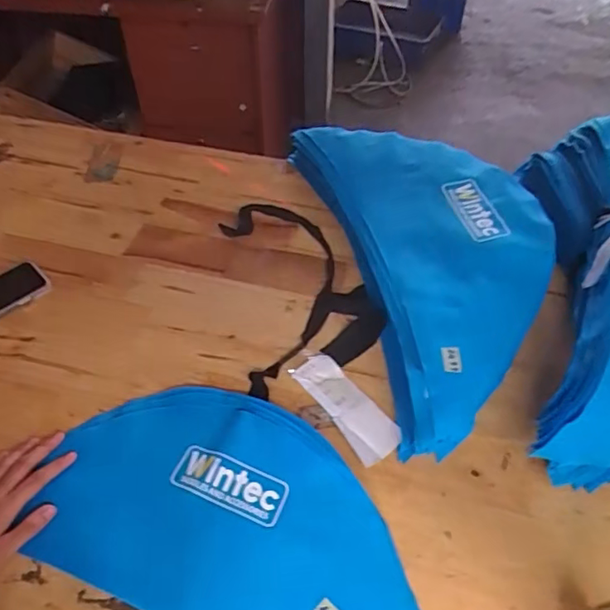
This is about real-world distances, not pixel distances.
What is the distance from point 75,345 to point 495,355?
0.537m

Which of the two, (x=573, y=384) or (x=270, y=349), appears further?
(x=270, y=349)

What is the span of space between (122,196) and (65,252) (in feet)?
0.498

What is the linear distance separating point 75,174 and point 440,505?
803 mm

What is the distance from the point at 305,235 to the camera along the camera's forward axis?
0.891 meters

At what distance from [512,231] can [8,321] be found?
0.691 metres

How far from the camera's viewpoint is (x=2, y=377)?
70.8 cm

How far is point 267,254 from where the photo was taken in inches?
33.65

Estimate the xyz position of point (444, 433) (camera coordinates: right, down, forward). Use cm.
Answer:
(14.9, 13.8, 59.3)

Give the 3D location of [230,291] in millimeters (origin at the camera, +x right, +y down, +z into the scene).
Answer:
(-108, -20, 809)

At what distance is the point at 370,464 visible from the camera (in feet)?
2.066

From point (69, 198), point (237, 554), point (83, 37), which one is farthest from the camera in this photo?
point (83, 37)

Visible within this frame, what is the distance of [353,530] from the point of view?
56.4 cm

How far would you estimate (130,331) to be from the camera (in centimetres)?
75.5

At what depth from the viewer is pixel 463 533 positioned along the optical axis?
58.7 centimetres

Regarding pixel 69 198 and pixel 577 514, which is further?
pixel 69 198

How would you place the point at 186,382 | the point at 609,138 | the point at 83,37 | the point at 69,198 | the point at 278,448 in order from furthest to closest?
the point at 83,37 > the point at 69,198 > the point at 609,138 > the point at 186,382 > the point at 278,448

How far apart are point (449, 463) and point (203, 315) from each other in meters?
0.375

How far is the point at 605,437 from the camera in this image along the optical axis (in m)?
0.546

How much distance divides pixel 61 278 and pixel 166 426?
0.323 m

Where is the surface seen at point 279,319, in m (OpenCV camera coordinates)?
(-0.035, 0.020, 0.772)

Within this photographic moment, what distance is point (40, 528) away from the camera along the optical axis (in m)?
0.572

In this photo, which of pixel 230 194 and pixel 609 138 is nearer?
pixel 609 138
